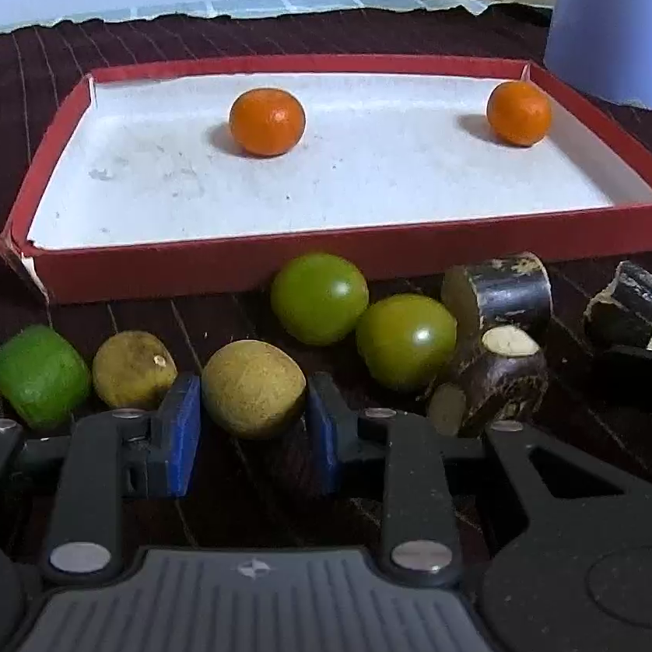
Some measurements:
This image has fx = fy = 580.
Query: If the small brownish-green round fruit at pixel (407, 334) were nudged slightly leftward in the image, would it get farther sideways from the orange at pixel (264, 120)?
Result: No.
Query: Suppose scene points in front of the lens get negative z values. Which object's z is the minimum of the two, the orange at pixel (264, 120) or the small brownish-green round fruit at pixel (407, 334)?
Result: The orange.
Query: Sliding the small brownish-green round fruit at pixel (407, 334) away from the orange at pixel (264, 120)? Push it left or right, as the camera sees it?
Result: Right.
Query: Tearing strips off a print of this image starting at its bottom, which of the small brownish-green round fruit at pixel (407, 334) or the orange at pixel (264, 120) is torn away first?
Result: The small brownish-green round fruit.
